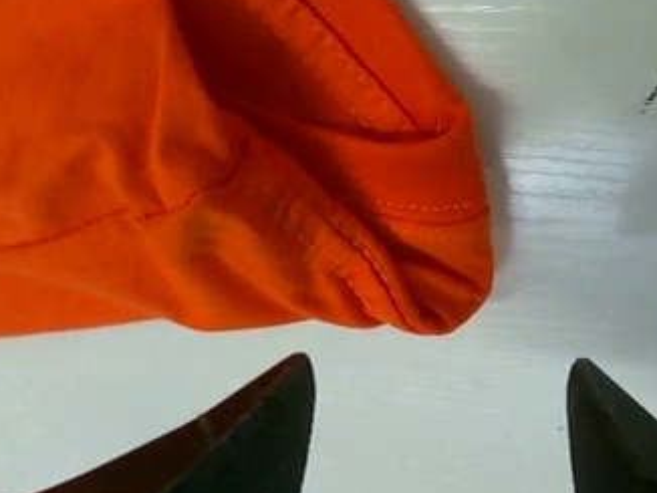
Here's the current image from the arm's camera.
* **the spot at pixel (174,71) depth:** 0.166 metres
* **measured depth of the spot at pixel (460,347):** 0.195 metres
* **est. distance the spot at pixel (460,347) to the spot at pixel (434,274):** 0.031 metres
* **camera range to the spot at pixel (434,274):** 0.173 metres
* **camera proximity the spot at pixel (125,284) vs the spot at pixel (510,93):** The spot at pixel (510,93)
